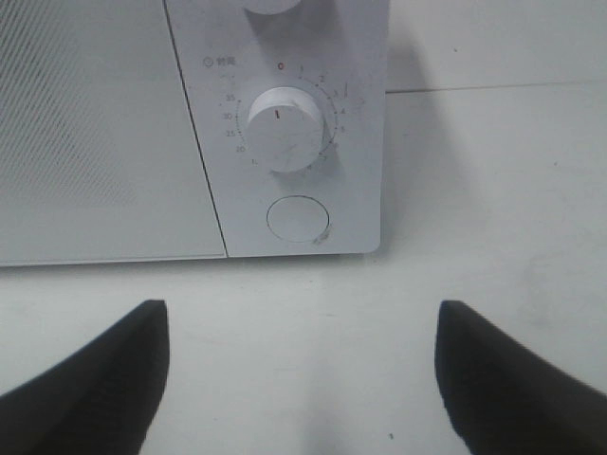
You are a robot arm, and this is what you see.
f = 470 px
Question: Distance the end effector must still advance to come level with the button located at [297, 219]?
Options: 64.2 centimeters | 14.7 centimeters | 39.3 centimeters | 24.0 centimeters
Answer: 14.7 centimeters

